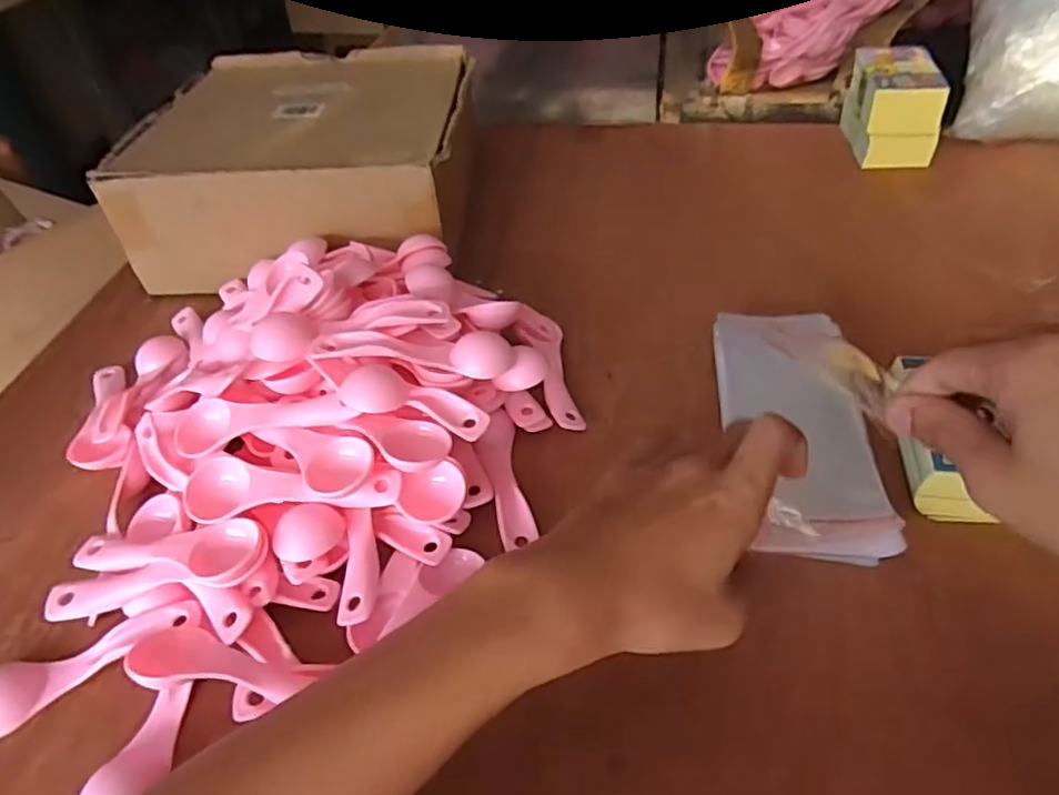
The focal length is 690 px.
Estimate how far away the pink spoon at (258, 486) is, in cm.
35.4
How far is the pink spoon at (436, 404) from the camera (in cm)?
37.4
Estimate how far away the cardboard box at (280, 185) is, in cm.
59.5
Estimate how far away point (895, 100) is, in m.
0.616
